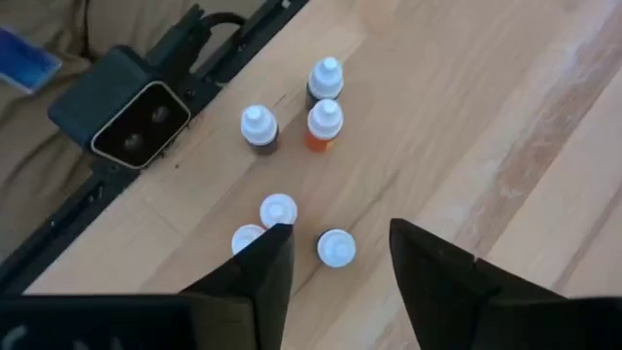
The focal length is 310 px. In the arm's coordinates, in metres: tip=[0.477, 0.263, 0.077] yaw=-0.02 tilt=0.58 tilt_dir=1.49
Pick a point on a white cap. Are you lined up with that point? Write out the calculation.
White cap: at (335, 243)
Spot straight below the gripper: (333, 234)
Gap right in the image ≈ 0.001 m
Gap up in the image ≈ -0.004 m
Image right, in the arm's axes = (cos(yaw), sin(yaw)) = (cos(-0.02), sin(-0.02)) = (1.000, -0.020)
Image up, in the arm's axes = (-sin(yaw), cos(yaw)) = (0.020, 1.000)
Move = gap right * image right + gap up * image up = 0.001 * (1.000, -0.020) + (-0.004) * (0.020, 1.000) = (0.001, -0.004) m
Goal = tip + move = (0.477, 0.263) + (0.001, -0.004) = (0.478, 0.259) m
Distance to move = sqrt(0.001^2 + (-0.004)^2) = 0.004 m
Lined up (within 0.02 m)? 0.004 < 0.02, so yes
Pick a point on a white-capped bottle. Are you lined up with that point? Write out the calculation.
White-capped bottle: at (325, 86)
Spot straight below the gripper: (333, 234)
Gap right in the image ≈ -0.003 m
Gap up in the image ≈ 0.070 m
Image right, in the arm's axes = (cos(yaw), sin(yaw)) = (cos(-0.02), sin(-0.02)) = (1.000, -0.020)
Image up, in the arm's axes = (-sin(yaw), cos(yaw)) = (0.020, 1.000)
Move = gap right * image right + gap up * image up = -0.003 * (1.000, -0.020) + 0.070 * (0.020, 1.000) = (-0.002, 0.070) m
Goal = tip + move = (0.477, 0.263) + (-0.002, 0.070) = (0.475, 0.333) m
Distance to move = sqrt((-0.002)^2 + 0.070^2) = 0.070 m
Lined up (within 0.02 m)? 0.070 >= 0.02, so no
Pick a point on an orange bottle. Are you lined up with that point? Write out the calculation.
Orange bottle: at (325, 121)
Spot straight below the gripper: (333, 234)
Gap right in the image ≈ -0.004 m
Gap up in the image ≈ 0.052 m
Image right, in the arm's axes = (cos(yaw), sin(yaw)) = (cos(-0.02), sin(-0.02)) = (1.000, -0.020)
Image up, in the arm's axes = (-sin(yaw), cos(yaw)) = (0.020, 1.000)
Move = gap right * image right + gap up * image up = -0.004 * (1.000, -0.020) + 0.052 * (0.020, 1.000) = (-0.003, 0.052) m
Goal = tip + move = (0.477, 0.263) + (-0.003, 0.052) = (0.474, 0.315) m
Distance to move = sqrt((-0.003)^2 + 0.052^2) = 0.052 m
Lined up (within 0.02 m)? 0.052 >= 0.02, so no
